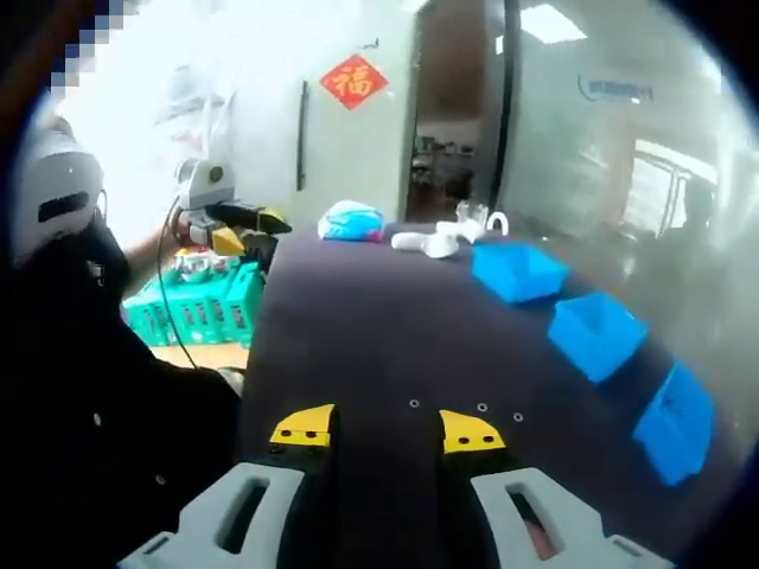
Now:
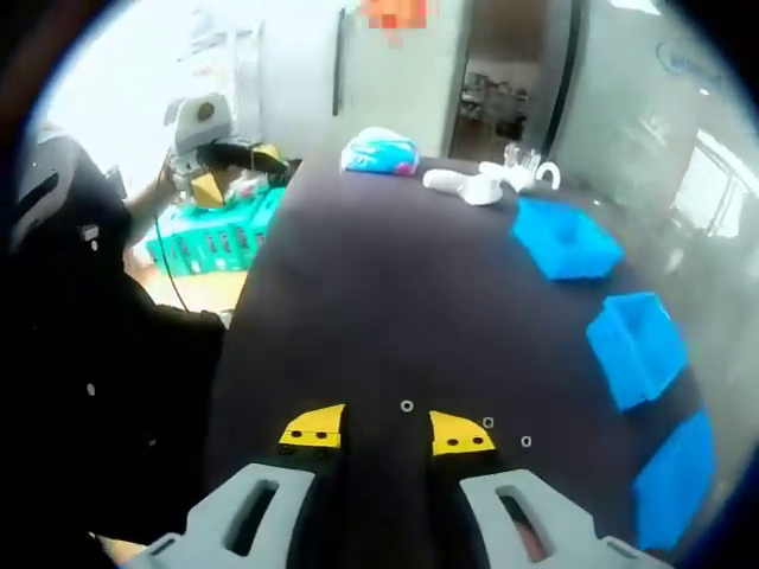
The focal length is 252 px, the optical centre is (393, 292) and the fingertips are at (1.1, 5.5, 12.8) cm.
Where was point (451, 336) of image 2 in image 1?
[435, 352]
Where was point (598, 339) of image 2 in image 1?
[558, 336]
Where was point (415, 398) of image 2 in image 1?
[418, 398]
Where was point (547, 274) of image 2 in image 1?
[507, 299]
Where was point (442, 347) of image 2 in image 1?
[430, 360]
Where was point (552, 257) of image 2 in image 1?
[508, 285]
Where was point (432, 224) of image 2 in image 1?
[403, 276]
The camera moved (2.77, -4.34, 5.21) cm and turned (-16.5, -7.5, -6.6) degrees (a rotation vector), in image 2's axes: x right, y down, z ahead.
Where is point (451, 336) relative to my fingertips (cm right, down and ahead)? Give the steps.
Match in image 1: (435, 352)
Lens distortion: small
With the camera's turn undone = (435, 352) rotated by (16.5, 7.5, 6.6) degrees = (465, 285)
Disparity in y = 285 - 336 = -51 px
Pixels from centre = 285 - 292 = -7 px
Depth = (focal length * move down - pixels from centre * move ahead) / disparity = (252 * (-4.34) - (-7) * 5.21) / (-51) = (-1093.68 - (-36.47)) / (-51) = -1057.21 / (-51) = 20.7 cm
Right of the camera ~ 4.9 cm
Down from the camera ~ 3.7 cm
Offset = (right, down, depth) - fingertips = (4.9, 3.7, 20.7) - (1.1, 5.5, 12.8) = (3.8, -1.8, 7.9) cm
Between the fingers? no
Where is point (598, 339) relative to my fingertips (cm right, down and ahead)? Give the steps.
Match in image 1: (558, 336)
Lens distortion: noticeable, but triangulation still works here
With the camera's turn undone = (558, 336) rotated by (16.5, 7.5, 6.6) degrees = (603, 286)
Disparity in y = 286 - 339 = -53 px
Pixels from centre = 286 - 292 = -6 px
Depth = (focal length * move down - pixels from centre * move ahead) / disparity = (252 * (-4.34) - (-6) * 5.21) / (-53) = (-1093.68 - (-31.26)) / (-53) = -1062.42 / (-53) = 20.0 cm
Right of the camera ~ 22.0 cm
Down from the camera ~ 5.0 cm
Offset = (right, down, depth) - fingertips = (22.0, 5.0, 20.0) - (1.1, 5.5, 12.8) = (20.9, -0.5, 7.2) cm
Between the fingers? no
